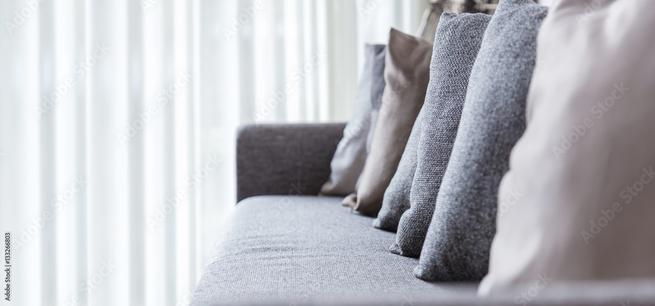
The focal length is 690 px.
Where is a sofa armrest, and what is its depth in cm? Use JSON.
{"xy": [285, 158], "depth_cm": 205.1}
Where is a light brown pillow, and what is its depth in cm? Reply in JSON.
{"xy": [393, 116], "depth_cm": 160.5}
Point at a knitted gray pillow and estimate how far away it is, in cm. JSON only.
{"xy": [439, 120], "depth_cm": 122.8}
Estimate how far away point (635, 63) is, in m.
0.900
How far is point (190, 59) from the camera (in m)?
2.467
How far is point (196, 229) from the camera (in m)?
2.492
